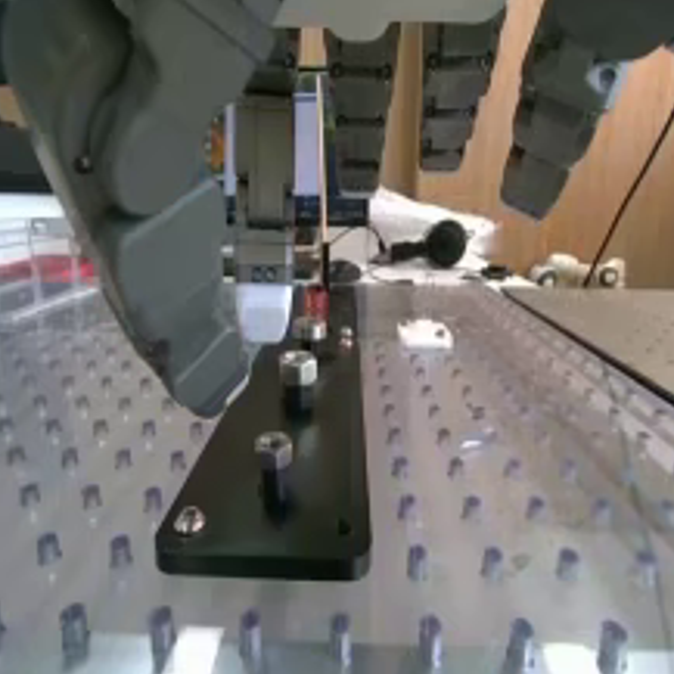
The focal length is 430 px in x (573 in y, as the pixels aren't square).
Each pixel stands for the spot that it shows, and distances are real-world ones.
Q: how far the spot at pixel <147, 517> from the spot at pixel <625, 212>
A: 134.7 in
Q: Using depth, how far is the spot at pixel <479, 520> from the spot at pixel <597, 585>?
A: 1.5 in
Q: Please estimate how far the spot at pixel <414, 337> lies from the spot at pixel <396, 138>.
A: 108.2 in
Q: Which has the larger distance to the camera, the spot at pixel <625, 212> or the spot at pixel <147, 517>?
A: the spot at pixel <625, 212>
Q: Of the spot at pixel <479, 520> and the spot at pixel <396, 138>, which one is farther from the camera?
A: the spot at pixel <396, 138>
